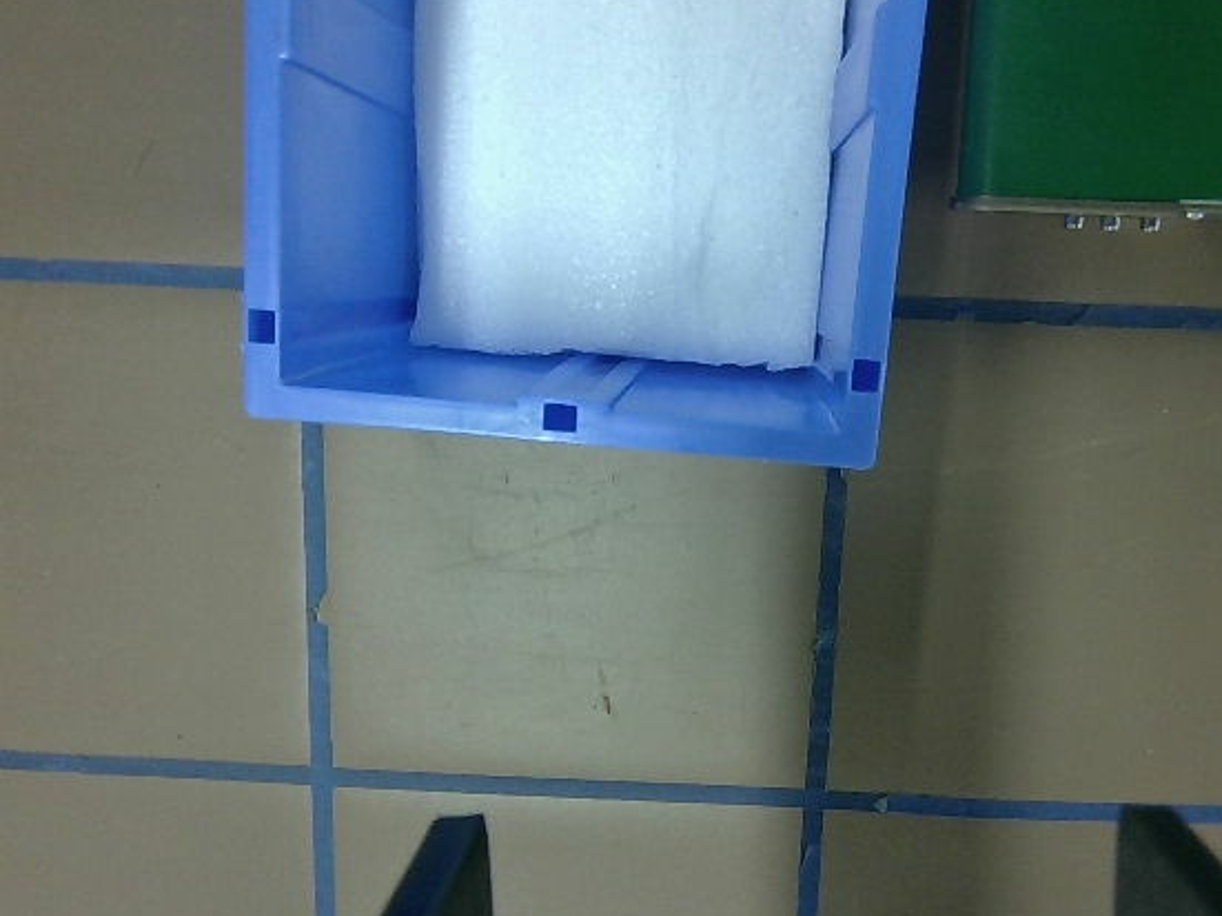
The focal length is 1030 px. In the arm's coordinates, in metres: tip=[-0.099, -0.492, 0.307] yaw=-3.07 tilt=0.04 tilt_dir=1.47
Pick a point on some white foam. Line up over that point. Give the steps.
White foam: pixel (624, 89)
Where the gripper would land: (752, 495)
Offset right in the image ≈ -0.048 m
Offset up in the image ≈ 0.169 m
Image right, in the arm's axes = (cos(yaw), sin(yaw)) = (cos(-3.07), sin(-3.07)) = (-0.997, -0.072)
Image up, in the arm's axes = (-sin(yaw), cos(yaw)) = (0.072, -0.997)
Move = offset right * image right + offset up * image up = -0.048 * (-0.997, -0.072) + 0.169 * (0.072, -0.997) = (0.060, -0.165) m
Goal = tip + move = (-0.099, -0.492) + (0.060, -0.165) = (-0.039, -0.657) m
Length of the move = sqrt(0.060^2 + (-0.165)^2) = 0.176 m
Lined up to begin with (within 0.02 m)? 0.176 >= 0.02, so no
